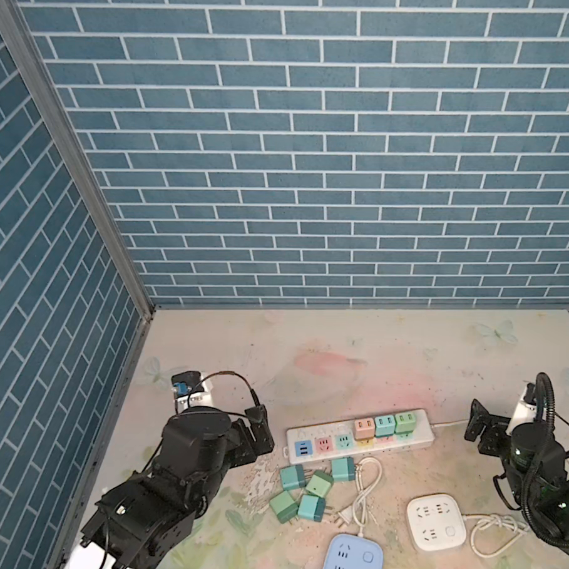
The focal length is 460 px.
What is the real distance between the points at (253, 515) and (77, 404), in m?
0.44
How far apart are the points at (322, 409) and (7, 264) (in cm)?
64.1
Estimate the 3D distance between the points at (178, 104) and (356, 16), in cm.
36.4
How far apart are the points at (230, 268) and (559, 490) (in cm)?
90.3
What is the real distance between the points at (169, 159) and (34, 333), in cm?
43.0
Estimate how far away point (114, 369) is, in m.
1.12
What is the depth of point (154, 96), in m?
0.86
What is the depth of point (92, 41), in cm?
78.9
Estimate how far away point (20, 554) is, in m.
0.79
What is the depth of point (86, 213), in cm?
101.0
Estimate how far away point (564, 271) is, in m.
1.19
